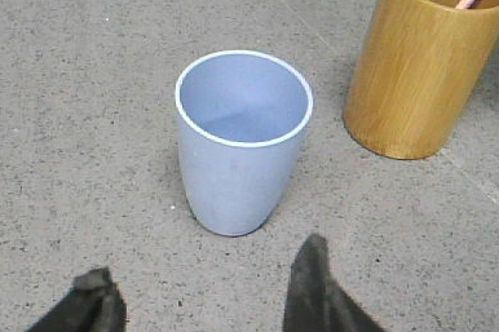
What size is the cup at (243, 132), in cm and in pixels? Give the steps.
True size ≈ 11.7 cm
Endpoints: (243, 51), (243, 234)
Size in the image = 234 - 51 = 183 px
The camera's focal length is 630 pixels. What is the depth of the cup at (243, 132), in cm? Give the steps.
Depth = focal length × true size / size in the image = 630 × 11.7 / 183 = 40.3 cm
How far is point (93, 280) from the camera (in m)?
0.109
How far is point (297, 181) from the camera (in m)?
0.456
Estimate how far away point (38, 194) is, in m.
0.437
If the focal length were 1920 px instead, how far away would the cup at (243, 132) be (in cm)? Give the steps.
Depth = focal length × true size / size in the image = 1920 × 11.7 / 183 = 122.8 cm
